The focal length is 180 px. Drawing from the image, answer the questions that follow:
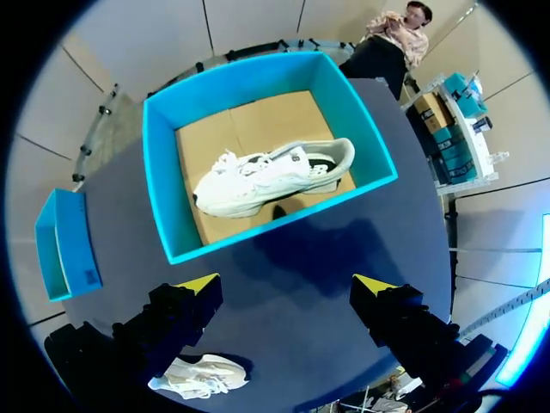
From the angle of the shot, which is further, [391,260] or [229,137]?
[391,260]

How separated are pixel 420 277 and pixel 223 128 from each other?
0.662 metres

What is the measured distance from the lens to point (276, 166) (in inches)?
10.85

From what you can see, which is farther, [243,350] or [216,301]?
[243,350]

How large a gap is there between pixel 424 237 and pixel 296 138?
453mm

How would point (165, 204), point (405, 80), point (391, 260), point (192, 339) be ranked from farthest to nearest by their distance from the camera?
point (405, 80), point (391, 260), point (165, 204), point (192, 339)

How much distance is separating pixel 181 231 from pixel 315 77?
0.430 m

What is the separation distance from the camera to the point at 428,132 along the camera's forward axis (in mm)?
963

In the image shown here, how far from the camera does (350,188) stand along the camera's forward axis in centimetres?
38.8

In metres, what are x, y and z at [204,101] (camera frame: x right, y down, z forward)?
(-0.175, -0.233, 0.301)

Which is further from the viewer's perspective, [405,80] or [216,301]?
[405,80]

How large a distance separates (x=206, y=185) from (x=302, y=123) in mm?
254

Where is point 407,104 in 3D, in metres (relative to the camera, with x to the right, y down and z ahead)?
(0.980, -0.870, 1.035)

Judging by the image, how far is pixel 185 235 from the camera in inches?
10.84

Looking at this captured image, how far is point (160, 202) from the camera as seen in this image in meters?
0.218

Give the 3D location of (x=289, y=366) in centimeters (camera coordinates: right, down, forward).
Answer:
(0.5, 39.6, 33.9)

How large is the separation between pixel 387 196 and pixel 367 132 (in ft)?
0.643

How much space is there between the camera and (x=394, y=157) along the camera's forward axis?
41.9 cm

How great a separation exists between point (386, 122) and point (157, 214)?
0.585 meters

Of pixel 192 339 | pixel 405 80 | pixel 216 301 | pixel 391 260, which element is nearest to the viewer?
pixel 192 339

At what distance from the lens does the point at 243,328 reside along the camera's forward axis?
33.8 centimetres

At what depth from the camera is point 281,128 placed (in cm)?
37.7

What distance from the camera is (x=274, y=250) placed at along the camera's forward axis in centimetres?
36.1
